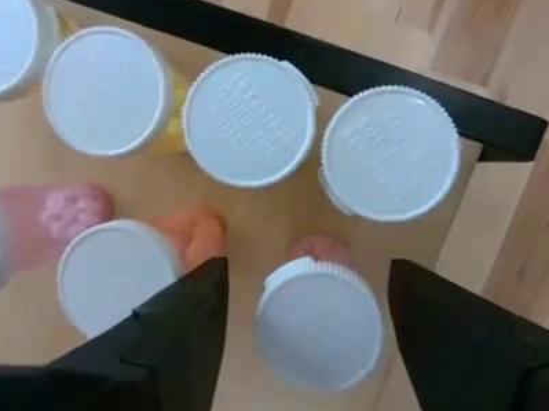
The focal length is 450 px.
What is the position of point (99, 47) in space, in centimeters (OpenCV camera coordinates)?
(-3.5, -3.2, 8.9)

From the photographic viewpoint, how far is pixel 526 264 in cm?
28.5

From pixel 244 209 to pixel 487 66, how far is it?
8.25 inches

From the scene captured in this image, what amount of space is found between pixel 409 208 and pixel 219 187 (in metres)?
0.08

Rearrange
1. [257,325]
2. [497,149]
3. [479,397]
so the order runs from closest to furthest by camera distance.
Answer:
[479,397] < [257,325] < [497,149]

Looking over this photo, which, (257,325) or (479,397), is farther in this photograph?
(257,325)

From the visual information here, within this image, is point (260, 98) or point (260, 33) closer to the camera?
point (260, 98)

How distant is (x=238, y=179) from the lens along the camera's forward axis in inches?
3.55

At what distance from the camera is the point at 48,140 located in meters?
0.16

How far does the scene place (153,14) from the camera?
0.488 ft

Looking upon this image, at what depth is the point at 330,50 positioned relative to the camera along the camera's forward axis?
0.15 meters

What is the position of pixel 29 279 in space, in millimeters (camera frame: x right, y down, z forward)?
(-90, 27, 163)

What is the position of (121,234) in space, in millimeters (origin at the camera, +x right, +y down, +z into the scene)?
(-33, 6, 97)

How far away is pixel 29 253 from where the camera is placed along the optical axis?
0.11 m

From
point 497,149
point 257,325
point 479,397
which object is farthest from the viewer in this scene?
point 497,149

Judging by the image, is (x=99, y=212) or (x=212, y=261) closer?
(x=212, y=261)

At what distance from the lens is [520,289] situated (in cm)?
28.7

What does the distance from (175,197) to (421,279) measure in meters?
0.09

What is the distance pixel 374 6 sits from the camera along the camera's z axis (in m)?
0.28

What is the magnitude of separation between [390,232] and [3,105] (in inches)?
5.58

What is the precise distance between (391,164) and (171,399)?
0.185ft

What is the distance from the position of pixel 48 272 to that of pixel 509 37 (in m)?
0.28

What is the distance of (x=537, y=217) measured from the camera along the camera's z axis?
28.2 centimetres
